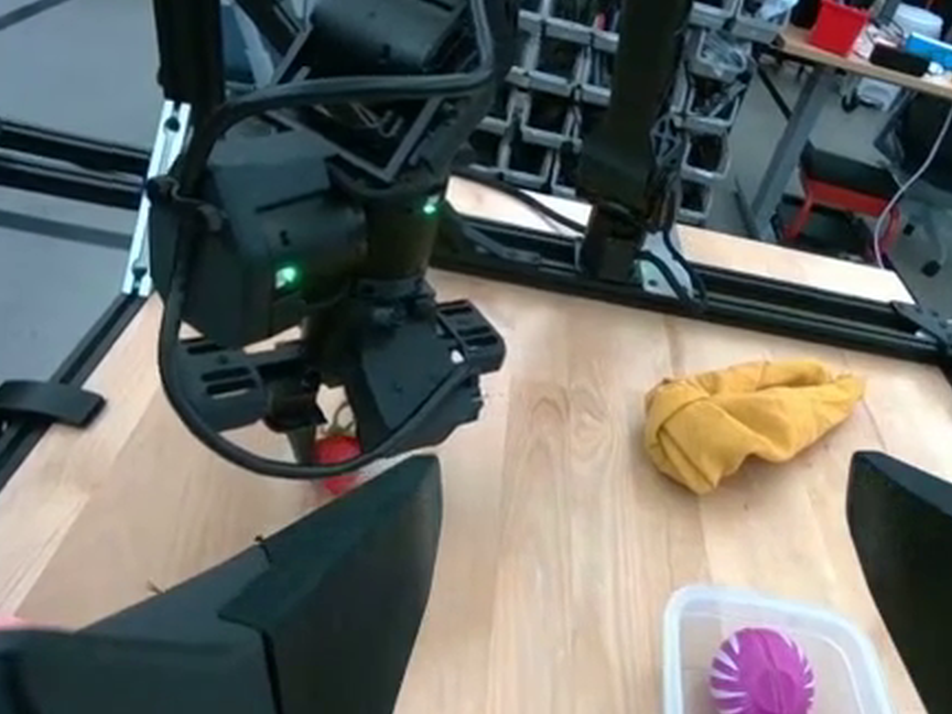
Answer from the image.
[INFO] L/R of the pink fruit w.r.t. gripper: right
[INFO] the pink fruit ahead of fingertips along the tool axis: 7.4 inches
